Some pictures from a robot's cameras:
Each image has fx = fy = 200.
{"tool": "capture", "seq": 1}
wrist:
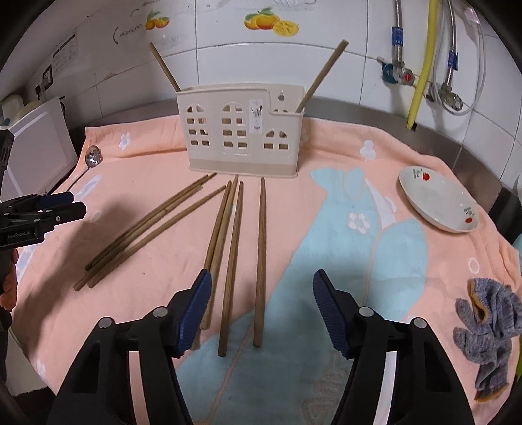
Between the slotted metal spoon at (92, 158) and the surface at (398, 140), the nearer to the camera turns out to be the surface at (398, 140).
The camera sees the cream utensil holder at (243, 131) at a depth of twenty-seven centimetres.
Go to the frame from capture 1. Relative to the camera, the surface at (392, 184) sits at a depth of thirty-one centimetres.
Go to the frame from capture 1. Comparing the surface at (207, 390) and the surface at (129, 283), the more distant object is the surface at (129, 283).
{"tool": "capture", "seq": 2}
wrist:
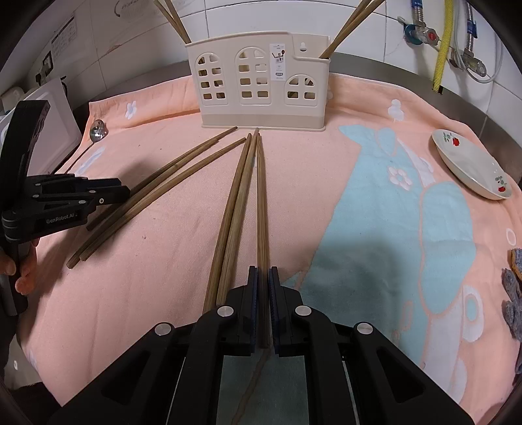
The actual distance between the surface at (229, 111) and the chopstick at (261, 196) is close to sixteen centimetres.
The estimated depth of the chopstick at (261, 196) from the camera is seventeen centimetres.
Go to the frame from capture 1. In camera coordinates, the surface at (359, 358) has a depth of five centimetres.
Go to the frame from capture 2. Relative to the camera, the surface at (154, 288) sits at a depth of twelve centimetres.
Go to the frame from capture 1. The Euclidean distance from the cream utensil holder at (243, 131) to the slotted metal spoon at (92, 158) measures forty-five centimetres.
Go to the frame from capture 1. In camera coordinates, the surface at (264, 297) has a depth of eighteen centimetres.
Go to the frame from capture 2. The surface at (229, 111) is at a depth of twenty-five centimetres.
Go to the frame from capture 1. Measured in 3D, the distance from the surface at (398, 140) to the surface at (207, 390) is forty-nine centimetres.
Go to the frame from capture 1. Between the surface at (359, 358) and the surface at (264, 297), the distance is thirteen centimetres.
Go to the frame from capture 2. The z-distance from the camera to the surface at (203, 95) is twenty-four centimetres.
